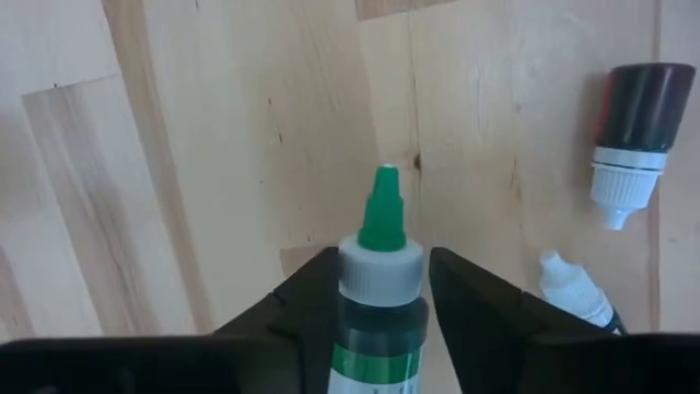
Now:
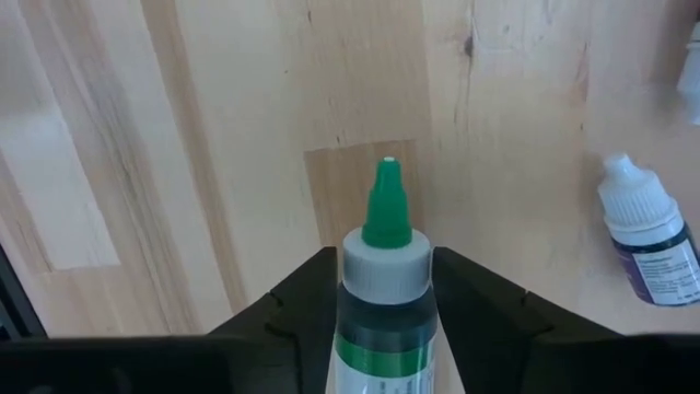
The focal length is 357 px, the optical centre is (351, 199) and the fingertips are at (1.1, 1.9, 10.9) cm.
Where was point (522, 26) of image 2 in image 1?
[460, 144]
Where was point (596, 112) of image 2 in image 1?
[531, 214]
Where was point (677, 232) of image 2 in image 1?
[608, 321]
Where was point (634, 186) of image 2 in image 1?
[568, 281]
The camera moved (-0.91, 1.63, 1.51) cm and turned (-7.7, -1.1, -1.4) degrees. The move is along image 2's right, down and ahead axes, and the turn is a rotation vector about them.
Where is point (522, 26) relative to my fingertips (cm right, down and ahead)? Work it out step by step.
Same point in image 1: (460, 144)
Lens distortion: small
With the camera's turn undone = (460, 144) rotated by (7.7, 1.1, 1.4) degrees = (473, 96)
Shift in y = 96 - 26 = 70 px
Pixels from centre = 96 - 199 = -103 px
Depth = (focal length * move down - pixels from centre * move ahead) / shift = (357 * 1.63 - (-103) * 1.51) / 70 = (581.91 - (-155.53)) / 70 = 737.44 / 70 = 10.5 cm
Right of the camera = (x - centre x) * depth / focal length = (522 - 351) * 10.5 / 357 = 5.0 cm
Down from the camera = (y - centre y) * depth / focal length = (26 - 199) * 10.5 / 357 = -5.1 cm
From the fingertips = (right, down, depth) - fingertips = (5.0, -5.1, 10.5) - (1.1, 1.9, 10.9) = (3.9, -7.0, -0.4) cm
Between the fingers? no
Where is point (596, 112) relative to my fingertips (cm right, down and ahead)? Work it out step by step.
Same point in image 1: (531, 214)
Lens distortion: small
With the camera's turn undone = (531, 214) rotated by (7.7, 1.1, 1.4) degrees = (540, 170)
Shift in y = 170 - 112 = 58 px
Pixels from centre = 170 - 199 = -29 px
Depth = (focal length * move down - pixels from centre * move ahead) / shift = (357 * 1.63 - (-29) * 1.51) / 58 = (581.91 - (-43.79)) / 58 = 625.7 / 58 = 10.8 cm
Right of the camera = (x - centre x) * depth / focal length = (596 - 351) * 10.8 / 357 = 7.4 cm
Down from the camera = (y - centre y) * depth / focal length = (112 - 199) * 10.8 / 357 = -2.6 cm
From the fingertips = (right, down, depth) - fingertips = (7.4, -2.6, 10.8) - (1.1, 1.9, 10.9) = (6.3, -4.5, -0.1) cm
Between the fingers? no
